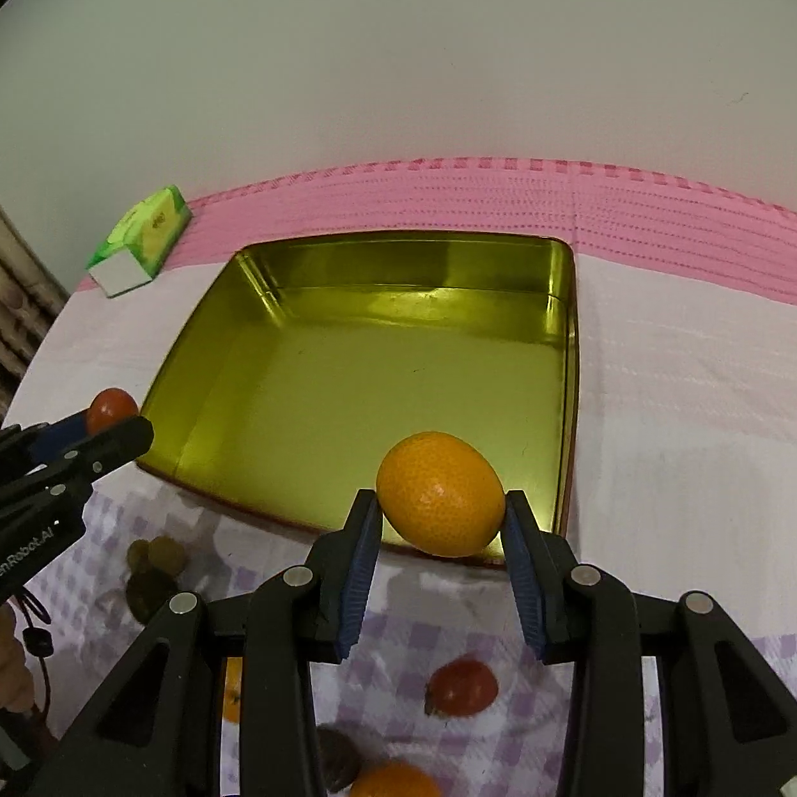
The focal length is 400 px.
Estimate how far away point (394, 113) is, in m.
0.328
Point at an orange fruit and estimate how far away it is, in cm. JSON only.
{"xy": [440, 492], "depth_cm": 10.1}
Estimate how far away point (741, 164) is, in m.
0.261
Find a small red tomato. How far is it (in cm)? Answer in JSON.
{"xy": [461, 688], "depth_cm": 12.5}
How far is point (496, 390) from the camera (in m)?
0.218
